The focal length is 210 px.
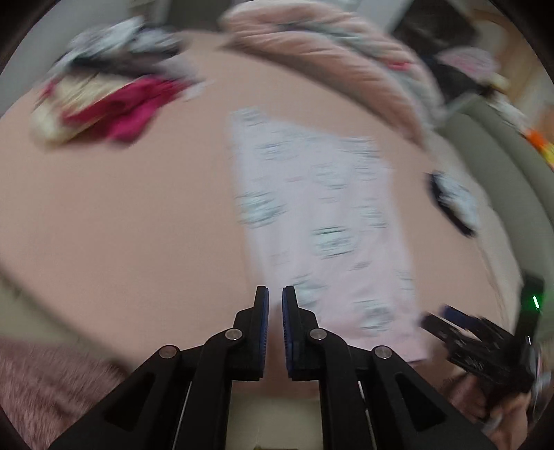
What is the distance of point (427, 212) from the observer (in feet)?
1.237

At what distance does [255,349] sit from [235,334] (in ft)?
0.033

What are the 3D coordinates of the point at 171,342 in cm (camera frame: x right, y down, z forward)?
(-7.3, 7.8, 12.1)

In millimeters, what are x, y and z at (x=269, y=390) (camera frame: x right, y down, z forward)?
(-4, 117, 125)

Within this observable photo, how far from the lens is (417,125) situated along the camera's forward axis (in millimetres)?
604

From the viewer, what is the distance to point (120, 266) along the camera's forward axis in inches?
5.24

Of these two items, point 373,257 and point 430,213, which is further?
point 430,213

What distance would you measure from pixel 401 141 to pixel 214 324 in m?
0.768

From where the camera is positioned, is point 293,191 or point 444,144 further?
point 444,144

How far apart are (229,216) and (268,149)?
12.5 cm

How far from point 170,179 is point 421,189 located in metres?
0.525

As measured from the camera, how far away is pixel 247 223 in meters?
0.197

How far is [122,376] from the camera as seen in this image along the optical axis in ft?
0.300

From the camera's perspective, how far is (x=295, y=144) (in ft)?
0.963

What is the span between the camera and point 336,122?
17.11 inches

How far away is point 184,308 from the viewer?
0.453 ft

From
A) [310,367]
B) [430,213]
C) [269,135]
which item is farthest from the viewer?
[430,213]

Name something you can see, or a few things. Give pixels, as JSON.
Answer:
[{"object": "mauve knit sleeve", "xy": [45, 377]}]
